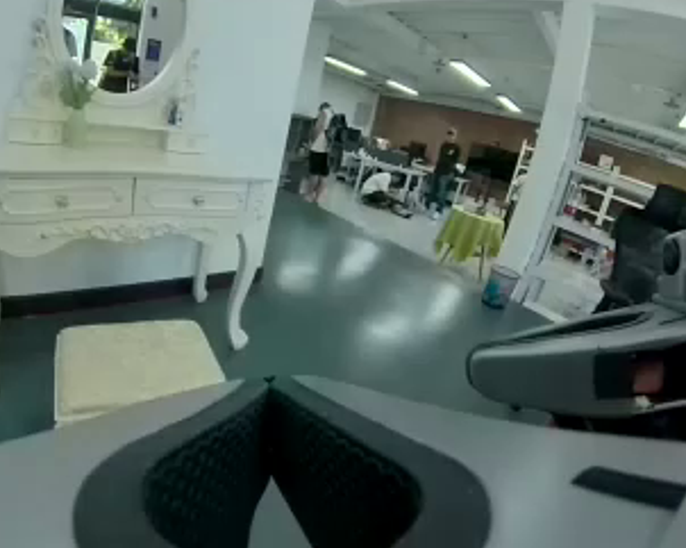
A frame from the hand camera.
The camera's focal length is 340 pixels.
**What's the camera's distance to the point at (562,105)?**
Depth: 233.1cm.

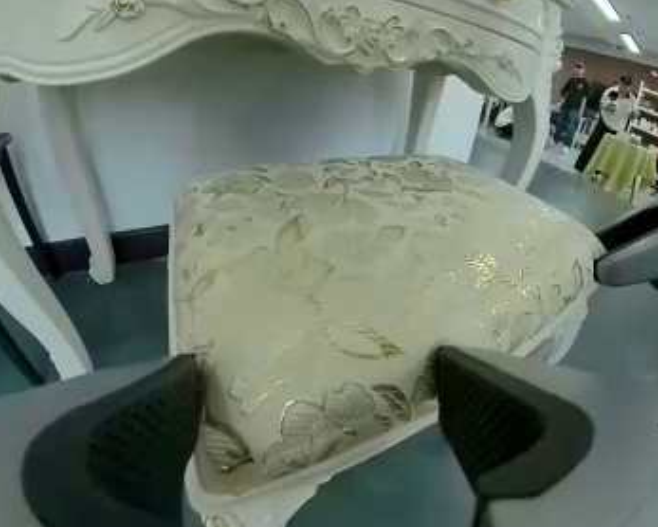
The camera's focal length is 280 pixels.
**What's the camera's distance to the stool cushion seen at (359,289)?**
Depth: 12.2cm.

